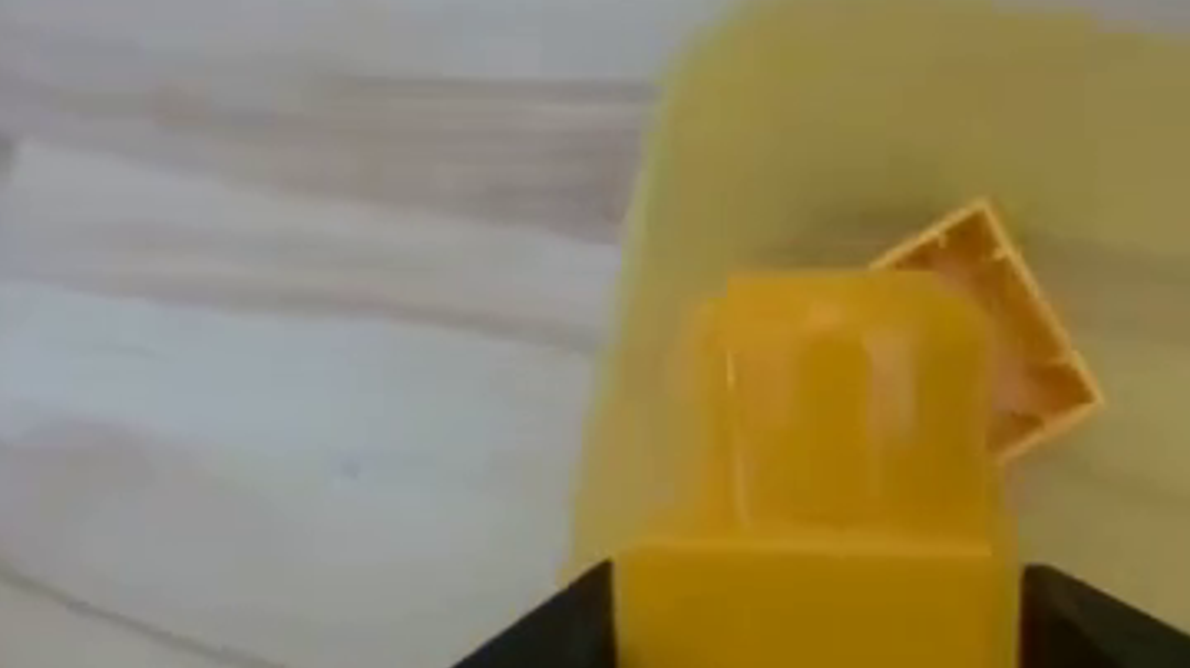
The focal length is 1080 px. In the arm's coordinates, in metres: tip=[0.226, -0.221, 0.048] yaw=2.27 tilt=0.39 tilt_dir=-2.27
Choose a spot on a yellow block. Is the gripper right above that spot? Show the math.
Yellow block: at (824, 653)
Where the gripper would land: (829, 604)
Offset right in the image ≈ -0.002 m
Offset up in the image ≈ -0.001 m
Image right, in the arm's axes = (cos(yaw), sin(yaw)) = (cos(2.27), sin(2.27)) = (-0.644, 0.765)
Image up, in the arm's axes = (-sin(yaw), cos(yaw)) = (-0.765, -0.644)
Move = offset right × image right + offset up × image up = -0.002 × (-0.644, 0.765) + (-0.001) × (-0.765, -0.644) = (0.002, -0.001) m
New position = tip + move = (0.226, -0.221) + (0.002, -0.001) = (0.228, -0.222) m
Length of the move = √(0.002² + (-0.001)²) = 0.002 m
Lined up (within 0.02 m)? 0.002 < 0.02, so yes
